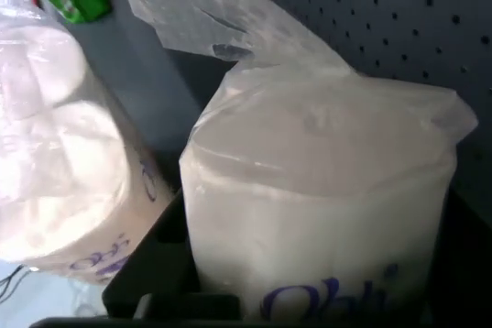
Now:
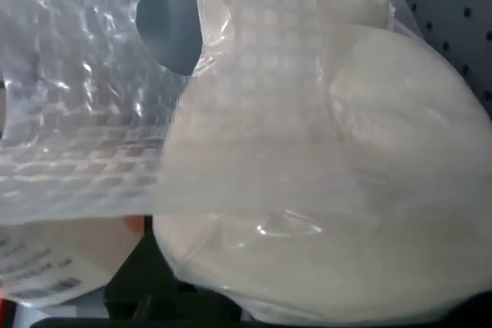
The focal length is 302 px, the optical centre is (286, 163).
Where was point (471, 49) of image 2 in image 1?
[370, 67]
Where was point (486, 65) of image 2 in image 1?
[380, 76]
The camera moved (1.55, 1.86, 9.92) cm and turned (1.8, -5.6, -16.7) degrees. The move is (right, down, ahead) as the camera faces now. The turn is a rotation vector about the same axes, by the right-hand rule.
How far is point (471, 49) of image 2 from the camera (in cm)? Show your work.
Match in image 1: (370, 67)
Lens distortion: small
With the camera's turn undone = (370, 67) rotated by (-1.8, 5.6, 16.7) degrees = (425, 107)
Disparity in y = 107 - 49 = 58 px
Pixels from centre = 107 - 163 = -56 px
Depth = (focal length × move down - pixels from centre × move ahead) / disparity = (302 × 1.86 - (-56) × 9.92) / 58 = (561.72 - (-555.52)) / 58 = 1117.24 / 58 = 19.3 cm
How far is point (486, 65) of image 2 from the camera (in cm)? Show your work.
Match in image 1: (380, 76)
Lens distortion: small
With the camera's turn undone = (380, 76) rotated by (-1.8, 5.6, 16.7) degrees = (433, 119)
Disparity in y = 119 - 65 = 54 px
Pixels from centre = 119 - 163 = -44 px
Depth = (focal length × move down - pixels from centre × move ahead) / disparity = (302 × 1.86 - (-44) × 9.92) / 54 = (561.72 - (-436.48)) / 54 = 998.2 / 54 = 18.5 cm
